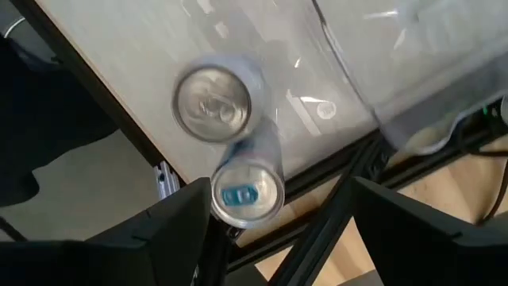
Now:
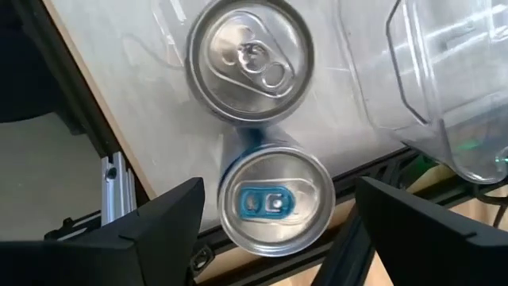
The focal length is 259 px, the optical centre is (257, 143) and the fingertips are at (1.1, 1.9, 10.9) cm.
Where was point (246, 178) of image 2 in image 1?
[224, 183]
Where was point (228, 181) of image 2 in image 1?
[213, 186]
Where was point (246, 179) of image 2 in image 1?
[224, 183]
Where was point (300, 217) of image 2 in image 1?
[265, 203]
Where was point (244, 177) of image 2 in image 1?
[222, 183]
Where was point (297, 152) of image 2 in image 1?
[255, 164]
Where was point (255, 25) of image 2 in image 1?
[207, 83]
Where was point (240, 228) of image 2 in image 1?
[229, 211]
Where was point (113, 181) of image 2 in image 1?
[163, 183]
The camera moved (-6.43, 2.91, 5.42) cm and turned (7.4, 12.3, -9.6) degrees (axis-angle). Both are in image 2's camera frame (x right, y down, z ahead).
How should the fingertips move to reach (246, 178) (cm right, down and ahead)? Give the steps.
Same point in image 1: (224, 183)
Lens distortion: small
Corrected for the turn = (224, 183) rotated by (-7.4, -12.3, 9.6) degrees = (153, 210)
Disparity in x = 153 - 246 = -93 px
Pixels from centre = 153 - 257 = -104 px
Depth = (focal length · move right - pixels from centre · move ahead) / disparity = (259 · (-6.43) - (-104) · 5.42) / (-93) = (-1665.37 - (-563.68)) / (-93) = -1101.69 / (-93) = 11.8 cm
Right of the camera = (x - centre x) · depth / focal length = (246 - 257) · 11.8 / 259 = -0.5 cm
Down from the camera = (y - centre y) · depth / focal length = (178 - 143) · 11.8 / 259 = 1.6 cm
Offset = (right, down, depth) - fingertips = (-0.5, 1.6, 11.8) - (1.1, 1.9, 10.9) = (-1.6, -0.3, 0.9) cm
Would closing now pinch that exact spot? maybe
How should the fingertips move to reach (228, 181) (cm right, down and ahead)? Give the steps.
Same point in image 1: (213, 186)
Lens distortion: small
Corrected for the turn = (213, 186) rotated by (-7.4, -12.3, 9.6) degrees = (140, 212)
Disparity in x = 140 - 228 = -88 px
Pixels from centre = 140 - 257 = -117 px
Depth = (focal length · move right - pixels from centre · move ahead) / disparity = (259 · (-6.43) - (-117) · 5.42) / (-88) = (-1665.37 - (-634.14)) / (-88) = -1031.23 / (-88) = 11.7 cm
Right of the camera = (x - centre x) · depth / focal length = (228 - 257) · 11.7 / 259 = -1.3 cm
Down from the camera = (y - centre y) · depth / focal length = (181 - 143) · 11.7 / 259 = 1.7 cm
Offset = (right, down, depth) - fingertips = (-1.3, 1.7, 11.7) - (1.1, 1.9, 10.9) = (-2.4, -0.2, 0.8) cm
Would closing now pinch that exact spot? maybe
